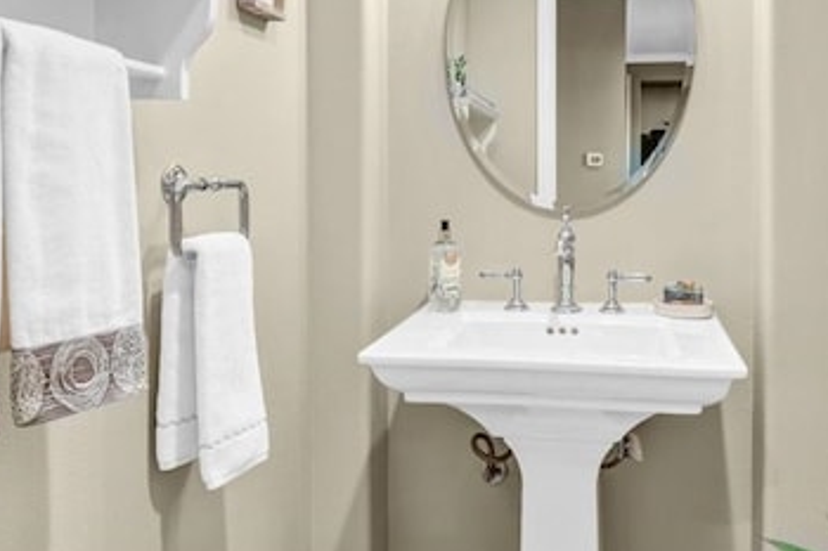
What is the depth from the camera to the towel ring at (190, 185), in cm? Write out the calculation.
Edges: (163, 200), (250, 200)
True span across the line of sight ≈ 14.6 cm
Span in pixels = 250 − 163 = 87 px
Focal length ≈ 820 px
Distance from the camera = focal length × true span / span in pixels = 820 × 14.6 / 87 = 137.6 cm
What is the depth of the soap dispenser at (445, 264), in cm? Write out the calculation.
Edges: (445, 218), (445, 310)
True span across the line of sight ≈ 22.7 cm
Span in pixels = 310 − 218 = 92 px
Distance from the camera = focal length × true span / span in pixels = 820 × 22.7 / 92 = 202.3 cm
